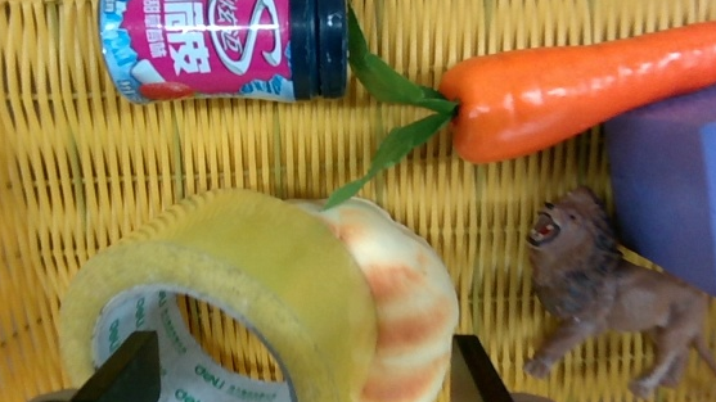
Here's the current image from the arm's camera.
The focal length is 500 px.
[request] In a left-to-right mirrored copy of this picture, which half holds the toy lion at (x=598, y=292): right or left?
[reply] left
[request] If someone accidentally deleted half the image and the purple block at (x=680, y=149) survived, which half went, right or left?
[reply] left
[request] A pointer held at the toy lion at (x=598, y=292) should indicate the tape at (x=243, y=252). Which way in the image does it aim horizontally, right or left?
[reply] left
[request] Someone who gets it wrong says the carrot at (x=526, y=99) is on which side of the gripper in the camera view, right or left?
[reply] left
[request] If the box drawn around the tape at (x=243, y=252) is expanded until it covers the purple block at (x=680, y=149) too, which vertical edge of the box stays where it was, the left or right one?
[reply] left
